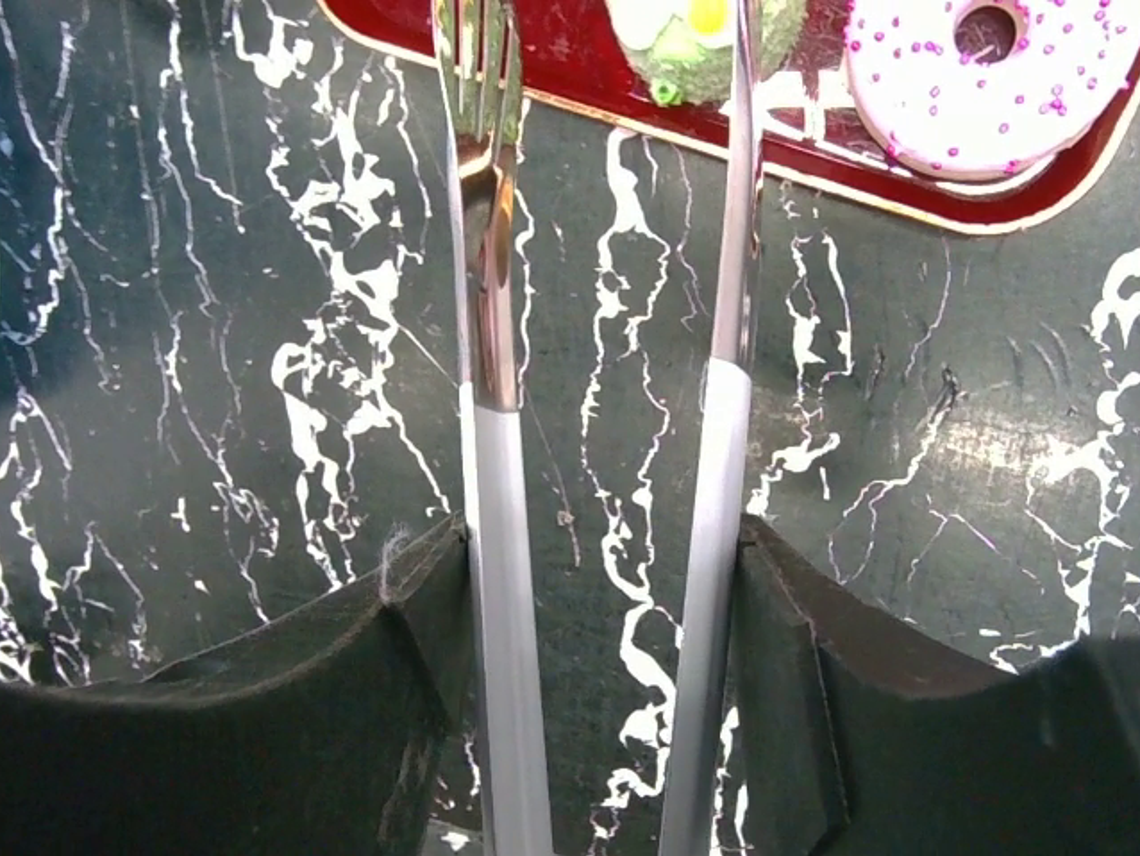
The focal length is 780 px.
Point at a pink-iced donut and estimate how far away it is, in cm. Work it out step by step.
Position in the image: (971, 120)
Endpoints: (851, 90), (1117, 90)
Apparent size = 1117 − 851 = 266 px
True size ≈ 6.1 cm
Depth = focal length × true size ÷ apparent size = 780 × 6.1 ÷ 266 = 17.9 cm
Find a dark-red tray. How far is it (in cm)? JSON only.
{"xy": [581, 79], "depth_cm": 23.8}
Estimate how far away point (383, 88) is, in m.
0.260
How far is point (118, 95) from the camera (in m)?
0.289
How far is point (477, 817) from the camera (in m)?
0.342
